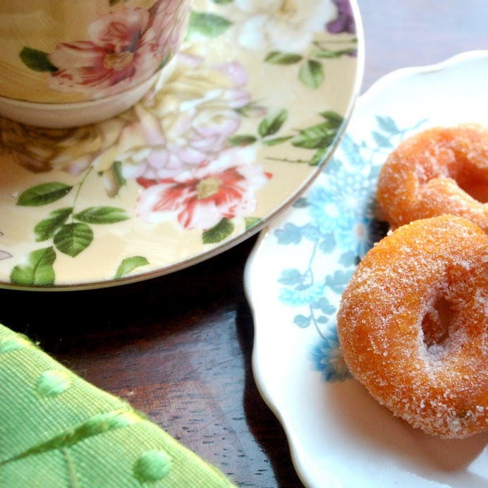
How far does the camera sit from the sugar-coated doughnut at (443, 326)?
[A] 12.8 centimetres
[B] 7.5 centimetres
[C] 37.8 centimetres
[D] 22.0 centimetres

C

Which would the camera see as farther away: the spot at (214, 14) or the spot at (379, 310)?
[A] the spot at (214, 14)
[B] the spot at (379, 310)

A

Please give distance of the spot at (379, 310) from the spot at (214, 14).
[A] 11.9 centimetres
[B] 1.9 centimetres
[C] 3.4 centimetres
[D] 6.4 centimetres

A

